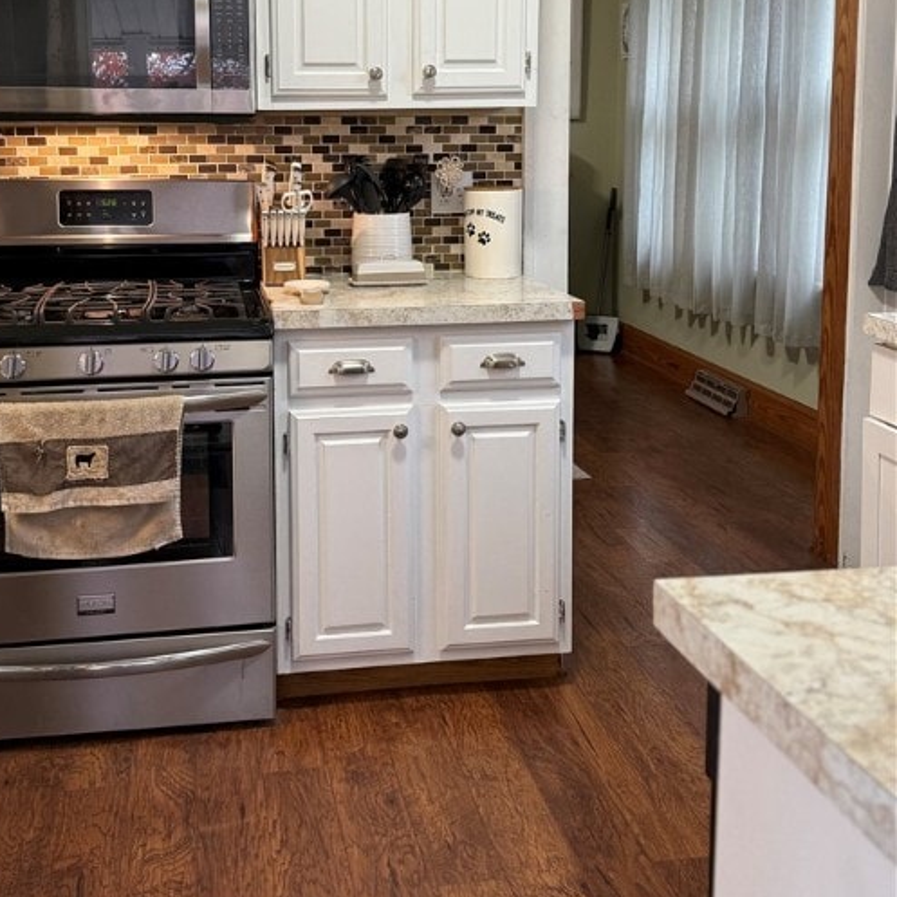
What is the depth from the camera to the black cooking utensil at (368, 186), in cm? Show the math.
Edge pixels: (367, 158), (370, 215)
Real span parallel to the image plane: about 14.5 cm
Span in pixels = sqrt((370 - 367)^2 + (215 - 158)^2) = 57 px
Focal length: about 1160 px
Distance = focal length * real span / span in pixels = 1160 * 14.5 / 57 = 295.1 cm
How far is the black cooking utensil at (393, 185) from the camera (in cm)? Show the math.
Edge pixels: (393, 157), (394, 213)
Real span parallel to the image plane: about 14.6 cm
Span in pixels = sqrt((394 - 393)^2 + (213 - 157)^2) = 56 px
Distance = focal length * real span / span in pixels = 1160 * 14.6 / 56 = 302.4 cm
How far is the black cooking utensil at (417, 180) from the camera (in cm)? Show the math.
Edge pixels: (414, 155), (411, 212)
Real span parallel to the image plane: about 14.4 cm
Span in pixels = sqrt((414 - 411)^2 + (212 - 155)^2) = 57 px
Distance = focal length * real span / span in pixels = 1160 * 14.4 / 57 = 293.1 cm
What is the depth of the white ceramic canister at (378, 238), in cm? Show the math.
Edge pixels: (350, 238), (412, 238)
Real span parallel to the image plane: about 15.5 cm
Span in pixels = 412 - 350 = 62 px
Distance = focal length * real span / span in pixels = 1160 * 15.5 / 62 = 290.0 cm
